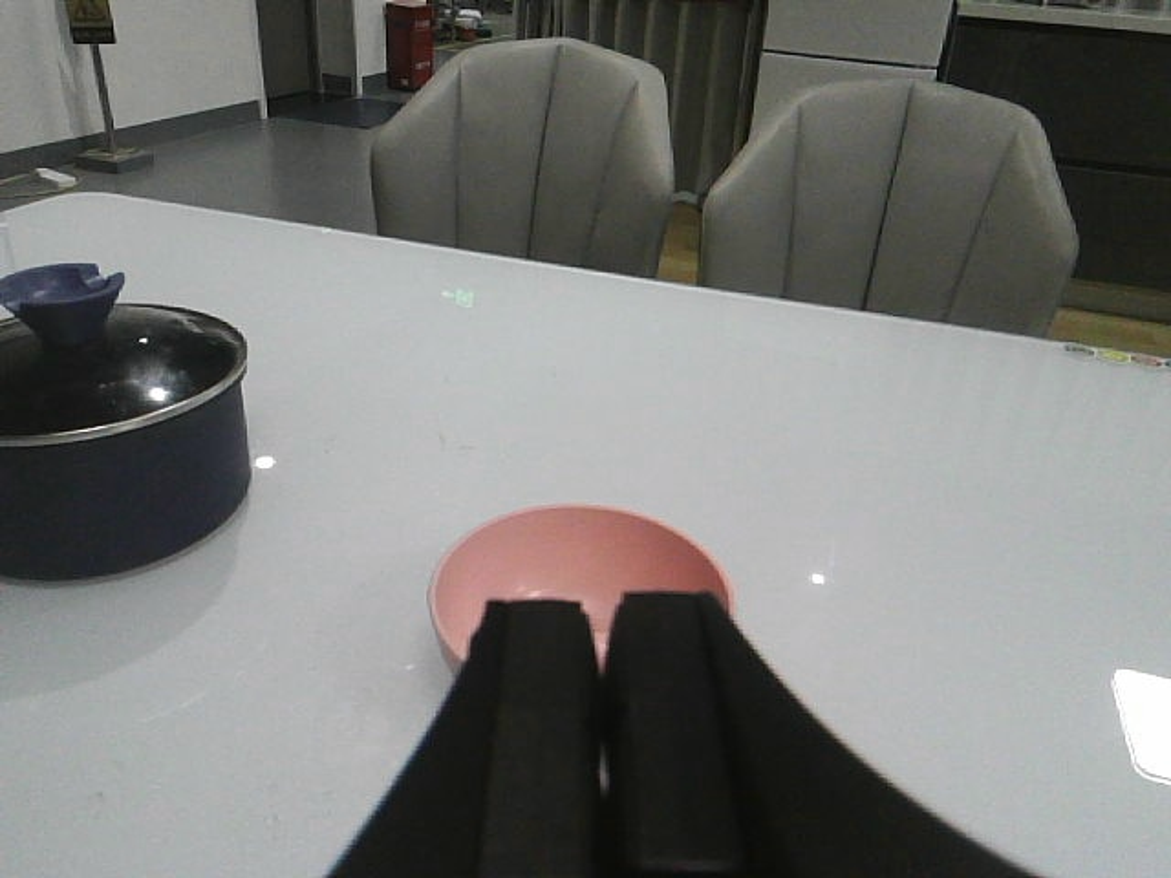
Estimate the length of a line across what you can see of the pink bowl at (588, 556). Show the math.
Real span: about 13.6 cm
Edges: (430, 590), (724, 575)
Apparent span = sqrt((724 - 430)^2 + (590 - 575)^2) = 294 px
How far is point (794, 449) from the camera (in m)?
0.649
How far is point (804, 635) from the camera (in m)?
0.472
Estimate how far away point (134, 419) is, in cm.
44.9
